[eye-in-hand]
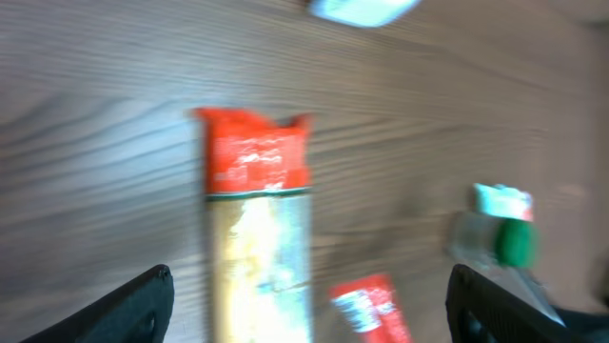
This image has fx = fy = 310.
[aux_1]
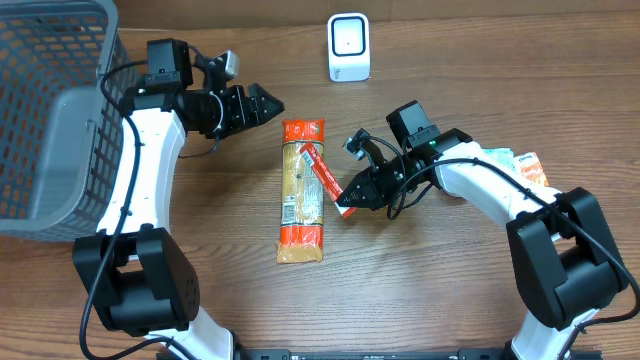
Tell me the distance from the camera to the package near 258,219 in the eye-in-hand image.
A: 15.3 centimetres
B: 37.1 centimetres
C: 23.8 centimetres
C: 23.8 centimetres
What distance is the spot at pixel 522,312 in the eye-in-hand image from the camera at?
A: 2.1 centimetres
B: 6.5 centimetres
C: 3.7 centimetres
B: 6.5 centimetres
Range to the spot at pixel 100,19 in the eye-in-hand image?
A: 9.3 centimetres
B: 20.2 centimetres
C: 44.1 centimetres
B: 20.2 centimetres
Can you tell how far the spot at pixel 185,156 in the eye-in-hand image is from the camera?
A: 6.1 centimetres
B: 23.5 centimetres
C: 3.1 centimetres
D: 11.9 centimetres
B: 23.5 centimetres
